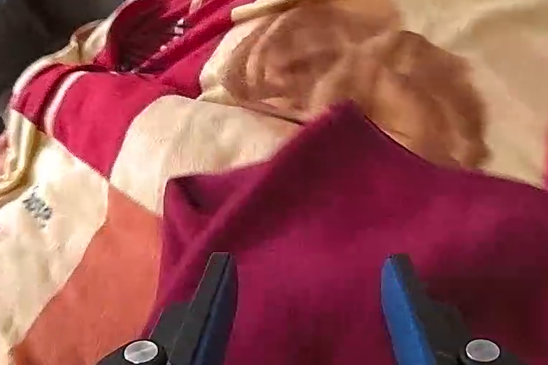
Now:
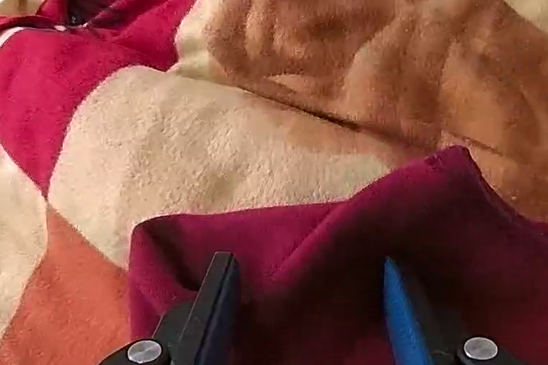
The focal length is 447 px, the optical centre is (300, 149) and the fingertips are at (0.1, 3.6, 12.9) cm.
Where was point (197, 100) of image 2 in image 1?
[213, 112]
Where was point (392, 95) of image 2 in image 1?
[342, 106]
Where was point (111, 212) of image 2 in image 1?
[155, 184]
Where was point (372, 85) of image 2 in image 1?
[329, 100]
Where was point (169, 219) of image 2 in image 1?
[192, 177]
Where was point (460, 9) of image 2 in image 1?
[389, 44]
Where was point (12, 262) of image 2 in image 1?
[79, 229]
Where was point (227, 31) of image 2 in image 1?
[234, 71]
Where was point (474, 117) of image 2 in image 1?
[399, 116]
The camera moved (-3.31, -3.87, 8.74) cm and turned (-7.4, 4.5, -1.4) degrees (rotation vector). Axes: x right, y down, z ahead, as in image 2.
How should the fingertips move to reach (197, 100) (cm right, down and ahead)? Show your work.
Match in image 1: (213, 112)
Lens distortion: small
With the camera's turn undone = (213, 112) rotated by (7.4, -4.5, 1.4) degrees = (175, 49)
Disparity in y = 49 - 100 = -51 px
Pixels from centre = 49 - 149 = -100 px
Depth = (focal length * move down - pixels from centre * move ahead) / disparity = (447 * (-3.87) - (-100) * 8.74) / (-51) = (-1729.89 - (-874)) / (-51) = -855.89 / (-51) = 16.8 cm
Right of the camera = (x - centre x) * depth / focal length = (197 - 300) * 16.8 / 447 = -3.9 cm
Down from the camera = (y - centre y) * depth / focal length = (100 - 149) * 16.8 / 447 = -1.8 cm
Offset = (right, down, depth) - fingertips = (-3.9, -1.8, 16.8) - (0.1, 3.6, 12.9) = (-4.0, -5.4, 3.9) cm
Between the fingers? no
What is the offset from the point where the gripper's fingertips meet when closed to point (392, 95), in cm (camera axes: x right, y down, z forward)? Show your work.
Match in image 1: (342, 106)
Lens distortion: small
With the camera's turn undone = (342, 106) rotated by (7.4, -4.5, 1.4) degrees = (309, 48)
Disparity in x = 309 - 392 = -83 px
Pixels from centre = 309 - 300 = 9 px
Depth = (focal length * move right - pixels from centre * move ahead) / disparity = (447 * (-3.31) - 9 * 8.74) / (-83) = (-1479.57 - 78.66) / (-83) = -1558.23 / (-83) = 18.8 cm
Right of the camera = (x - centre x) * depth / focal length = (392 - 300) * 18.8 / 447 = 3.9 cm
Down from the camera = (y - centre y) * depth / focal length = (95 - 149) * 18.8 / 447 = -2.3 cm
Offset = (right, down, depth) - fingertips = (3.9, -2.3, 18.8) - (0.1, 3.6, 12.9) = (3.8, -5.9, 5.9) cm
Between the fingers? no
